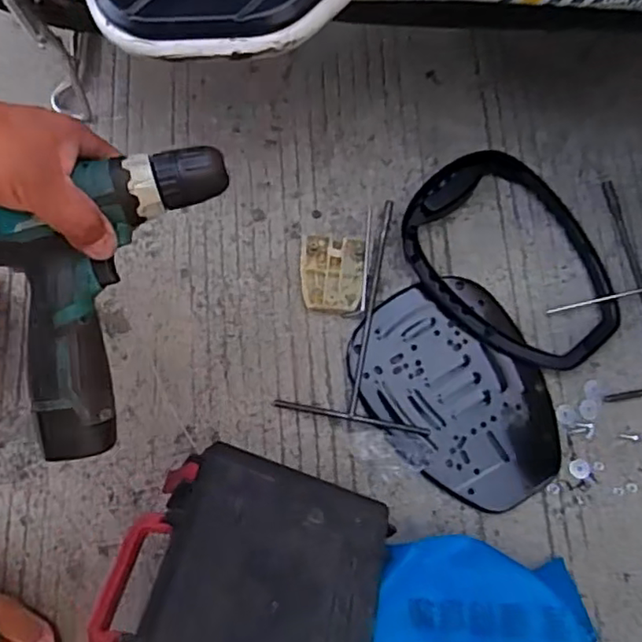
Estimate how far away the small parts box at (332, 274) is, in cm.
80.6
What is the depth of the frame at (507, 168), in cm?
79.8
